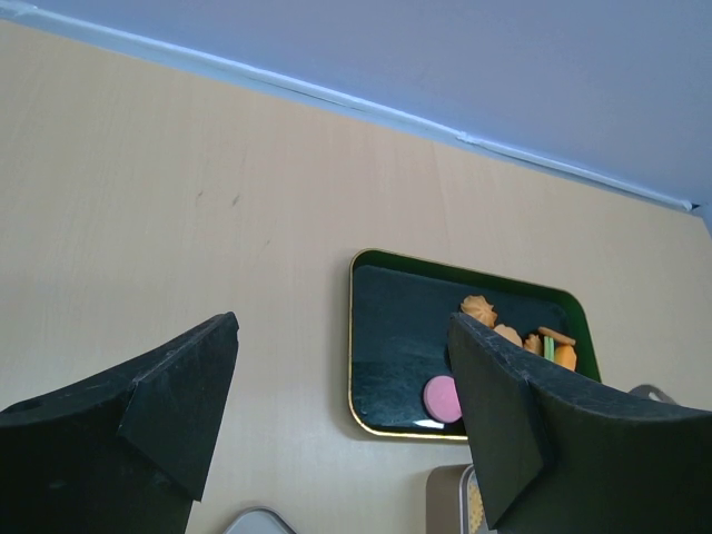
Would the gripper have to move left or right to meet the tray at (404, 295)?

right

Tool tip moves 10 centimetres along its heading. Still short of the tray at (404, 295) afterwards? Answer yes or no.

yes

